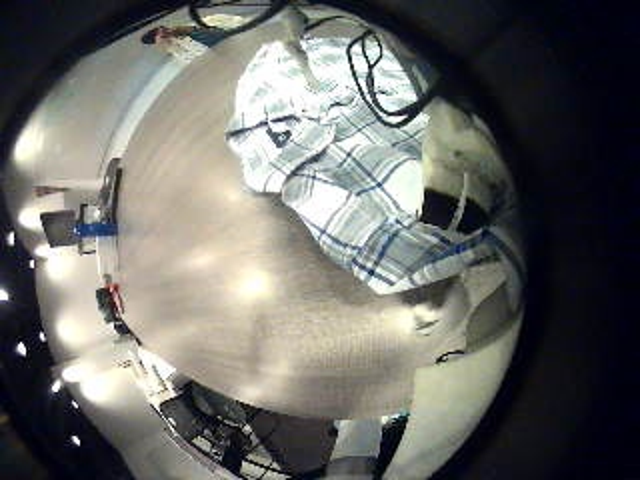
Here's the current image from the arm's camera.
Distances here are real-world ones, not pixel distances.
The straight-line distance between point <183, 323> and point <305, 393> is 10.2 inches.
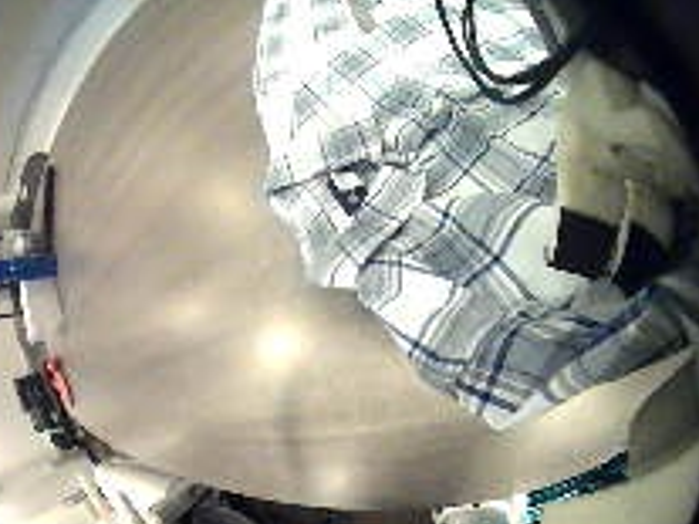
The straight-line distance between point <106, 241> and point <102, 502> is 127.3 inches.
